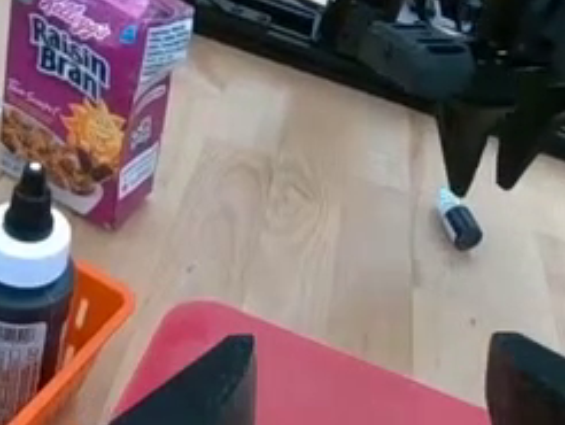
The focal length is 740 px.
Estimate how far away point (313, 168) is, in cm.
49.4
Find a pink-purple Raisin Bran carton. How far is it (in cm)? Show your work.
Location: (97, 26)
Edge pixels: (7, 62), (167, 104)
Size in pixels = √((167 - 7)² + (104 - 62)²) = 165 px
Real size ≈ 7.8 cm
Distance = focal length · real size / size in pixels = 740 · 7.8 / 165 = 35.0 cm
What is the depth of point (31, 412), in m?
0.237
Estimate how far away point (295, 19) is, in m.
0.621
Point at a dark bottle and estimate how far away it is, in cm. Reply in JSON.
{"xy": [21, 292], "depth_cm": 23.9}
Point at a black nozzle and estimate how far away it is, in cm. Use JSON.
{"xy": [26, 219], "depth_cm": 23.0}
